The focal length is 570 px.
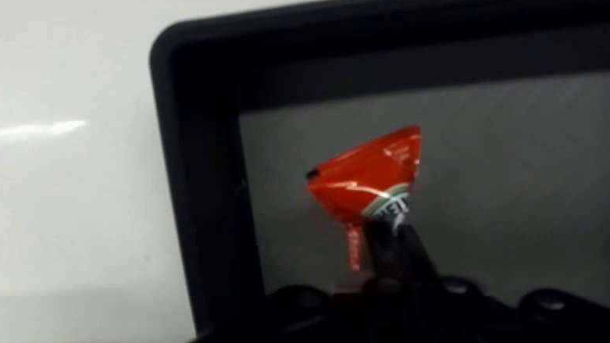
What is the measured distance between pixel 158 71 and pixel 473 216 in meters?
0.131

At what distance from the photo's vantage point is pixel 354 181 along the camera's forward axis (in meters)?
0.172

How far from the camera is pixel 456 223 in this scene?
8.78 inches

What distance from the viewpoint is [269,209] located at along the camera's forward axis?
0.220 meters

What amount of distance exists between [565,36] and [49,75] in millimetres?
183

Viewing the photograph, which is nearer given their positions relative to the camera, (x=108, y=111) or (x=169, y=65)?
(x=169, y=65)

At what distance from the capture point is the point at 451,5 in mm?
160

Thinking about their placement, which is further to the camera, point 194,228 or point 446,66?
point 446,66

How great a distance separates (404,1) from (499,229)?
106 mm

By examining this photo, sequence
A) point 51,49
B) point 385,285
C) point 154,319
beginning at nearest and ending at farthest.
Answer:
point 385,285 < point 51,49 < point 154,319

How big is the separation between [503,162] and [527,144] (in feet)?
0.034

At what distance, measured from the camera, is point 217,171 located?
0.626 feet

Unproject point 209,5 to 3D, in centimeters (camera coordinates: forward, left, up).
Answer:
(20.3, 3.3, 5.8)

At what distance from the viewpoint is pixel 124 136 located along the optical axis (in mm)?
213

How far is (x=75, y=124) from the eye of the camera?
21.2cm

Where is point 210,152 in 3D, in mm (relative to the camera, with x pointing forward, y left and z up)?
(186, 31, 6)

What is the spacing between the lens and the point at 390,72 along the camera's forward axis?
0.208 metres

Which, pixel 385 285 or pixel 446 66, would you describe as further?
pixel 446 66

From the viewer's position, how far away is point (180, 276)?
0.747 ft

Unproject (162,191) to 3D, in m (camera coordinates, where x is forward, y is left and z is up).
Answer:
(0.219, 0.055, -0.008)

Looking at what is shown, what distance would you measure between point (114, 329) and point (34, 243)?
0.048m

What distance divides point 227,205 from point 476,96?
97 millimetres

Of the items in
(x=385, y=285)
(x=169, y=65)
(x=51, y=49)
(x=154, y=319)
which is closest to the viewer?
(x=385, y=285)
